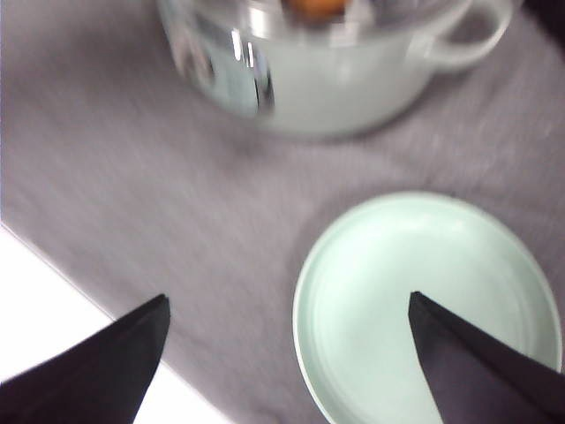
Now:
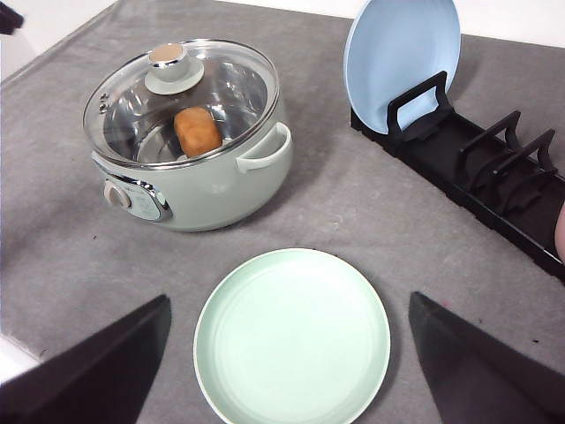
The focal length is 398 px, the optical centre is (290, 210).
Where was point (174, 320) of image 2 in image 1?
[255, 260]
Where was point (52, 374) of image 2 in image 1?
on the gripper
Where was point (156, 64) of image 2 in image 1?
out of view
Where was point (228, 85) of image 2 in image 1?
out of view
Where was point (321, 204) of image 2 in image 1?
[468, 128]
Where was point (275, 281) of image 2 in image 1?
[400, 236]
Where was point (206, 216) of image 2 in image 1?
[320, 127]
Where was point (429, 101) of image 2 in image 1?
out of view
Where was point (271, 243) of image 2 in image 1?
[392, 174]
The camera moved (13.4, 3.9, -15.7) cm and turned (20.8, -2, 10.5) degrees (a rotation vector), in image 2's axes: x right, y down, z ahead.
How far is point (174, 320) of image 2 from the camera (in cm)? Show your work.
Match in image 1: (255, 260)
Lens distortion: small
Without the rotation = (255, 260) rotated by (-20.8, 2, -10.5) degrees = (291, 425)
Disparity in x = 291 - 174 = 117 px
Pixels from centre = 291 - 290 = 1 px
Depth = (focal length × move right - pixels from centre × move ahead) / disparity = (398 × 13.4 - 1 × (-15.7)) / 117 = (5333.2 - (-15.7)) / 117 = 5348.9 / 117 = 45.7 cm
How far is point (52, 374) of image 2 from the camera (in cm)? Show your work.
Match in image 1: it moves with the camera, so can't triangulate
Depth by eye ≈ 7.8 cm
